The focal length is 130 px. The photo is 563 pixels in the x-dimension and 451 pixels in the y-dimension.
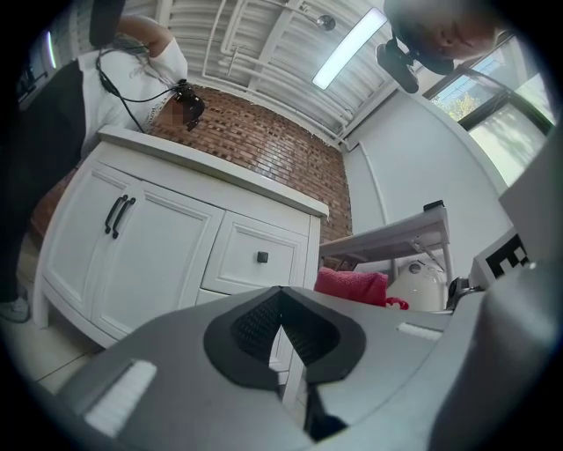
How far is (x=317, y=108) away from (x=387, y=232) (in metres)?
2.316

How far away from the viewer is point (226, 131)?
1084 millimetres

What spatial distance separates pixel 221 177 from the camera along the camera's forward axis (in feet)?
1.271

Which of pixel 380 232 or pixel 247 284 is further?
pixel 380 232

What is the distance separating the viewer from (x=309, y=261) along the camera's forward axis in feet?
1.440

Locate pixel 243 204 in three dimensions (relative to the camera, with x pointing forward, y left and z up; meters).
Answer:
(0.404, 0.122, 0.059)

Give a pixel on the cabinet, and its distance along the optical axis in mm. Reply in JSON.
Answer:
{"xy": [185, 252], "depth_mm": 292}

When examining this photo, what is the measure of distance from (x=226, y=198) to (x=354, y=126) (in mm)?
2620

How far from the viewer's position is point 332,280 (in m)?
0.128

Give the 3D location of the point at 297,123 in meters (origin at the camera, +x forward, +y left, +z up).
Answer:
(1.746, -0.237, 1.528)

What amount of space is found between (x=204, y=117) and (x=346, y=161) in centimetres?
203.3

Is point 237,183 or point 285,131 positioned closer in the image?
point 237,183

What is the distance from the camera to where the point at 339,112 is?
1.686 metres

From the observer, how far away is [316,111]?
70.89 inches

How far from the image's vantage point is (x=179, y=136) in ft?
2.794

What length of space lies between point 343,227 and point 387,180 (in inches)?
28.55

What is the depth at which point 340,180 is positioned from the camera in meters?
1.687

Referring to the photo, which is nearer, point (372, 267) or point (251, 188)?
point (251, 188)
